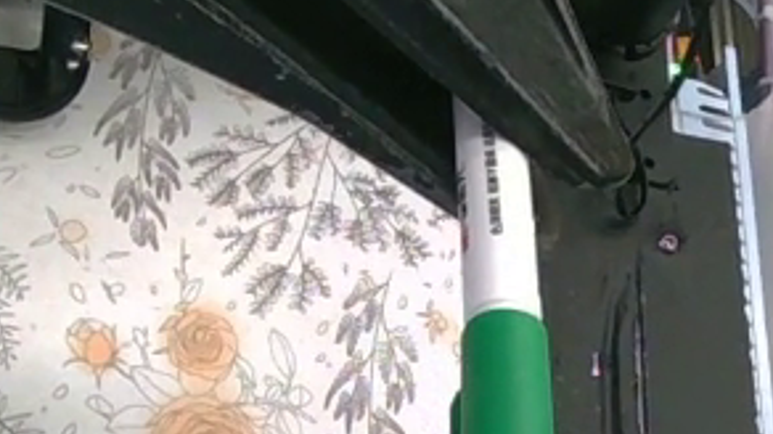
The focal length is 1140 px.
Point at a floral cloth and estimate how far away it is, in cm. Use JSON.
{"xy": [123, 292], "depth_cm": 43.2}
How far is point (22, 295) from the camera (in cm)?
41.6
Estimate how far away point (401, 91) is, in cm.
15.9
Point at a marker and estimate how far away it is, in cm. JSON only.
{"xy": [504, 408], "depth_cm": 13.3}
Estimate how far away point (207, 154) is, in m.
0.468
